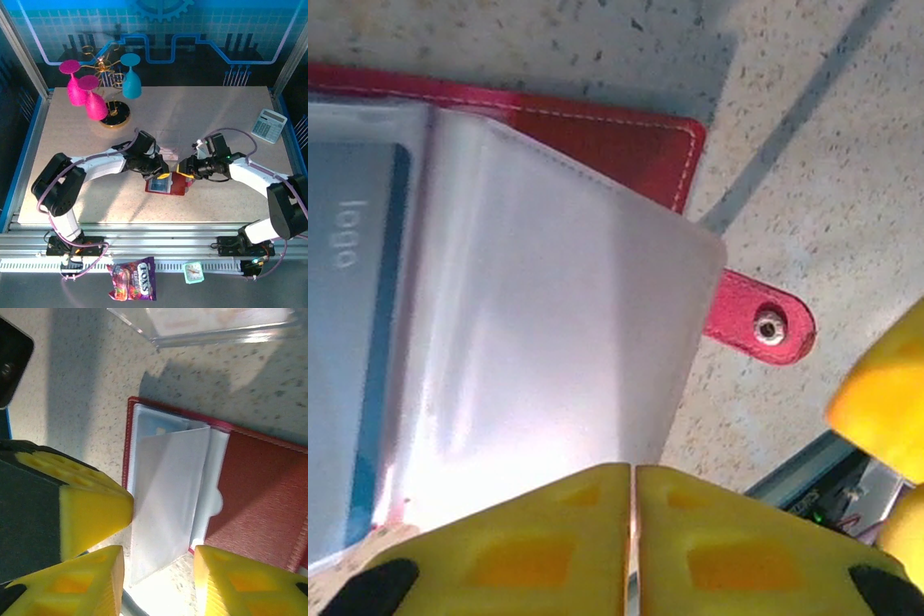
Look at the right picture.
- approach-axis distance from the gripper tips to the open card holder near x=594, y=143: 7.3 centimeters
